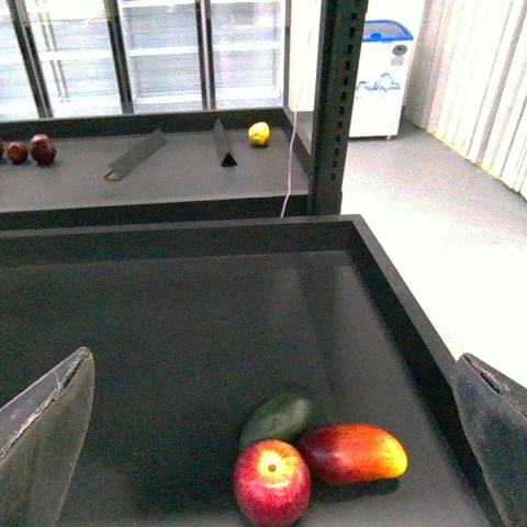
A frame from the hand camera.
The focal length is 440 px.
How much approach distance remains between the fingertips and the apple near (x=271, y=481) in m?
0.188m.
left/right + up/down from the gripper axis to the apple near (x=271, y=481)
Give it in m.
Right 0.025m and down 0.322m.
